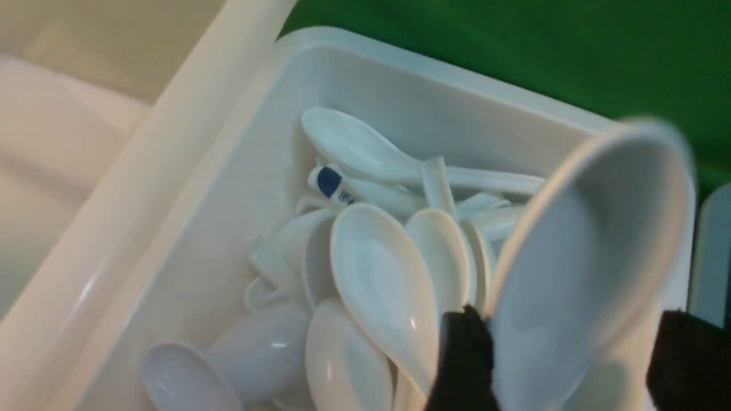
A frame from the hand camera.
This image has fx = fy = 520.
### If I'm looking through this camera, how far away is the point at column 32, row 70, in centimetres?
About 36.1 centimetres.

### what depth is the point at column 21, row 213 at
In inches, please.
About 12.4 inches.

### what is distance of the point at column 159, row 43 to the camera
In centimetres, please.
About 37.4 centimetres.

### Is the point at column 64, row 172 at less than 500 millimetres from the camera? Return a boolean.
True

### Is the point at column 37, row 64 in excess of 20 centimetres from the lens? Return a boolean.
True

